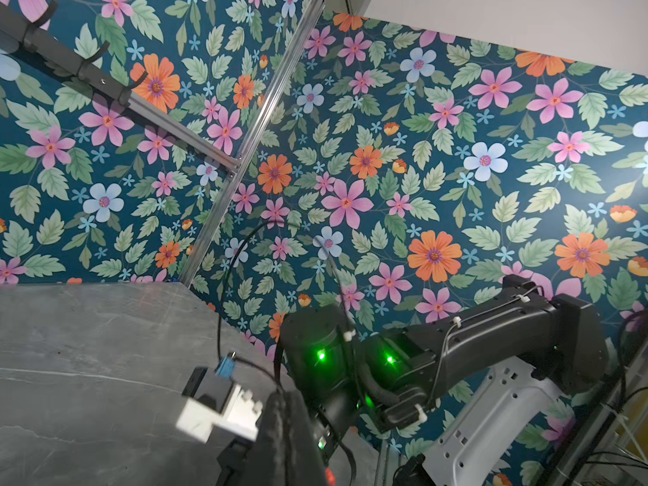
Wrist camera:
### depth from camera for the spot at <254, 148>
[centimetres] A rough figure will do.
92

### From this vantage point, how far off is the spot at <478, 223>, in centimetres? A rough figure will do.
74

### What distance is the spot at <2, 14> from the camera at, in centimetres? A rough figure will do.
33

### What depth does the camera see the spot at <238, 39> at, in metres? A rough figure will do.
0.72

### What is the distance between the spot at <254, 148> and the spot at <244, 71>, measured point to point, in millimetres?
210

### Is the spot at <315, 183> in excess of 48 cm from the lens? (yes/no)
Yes.

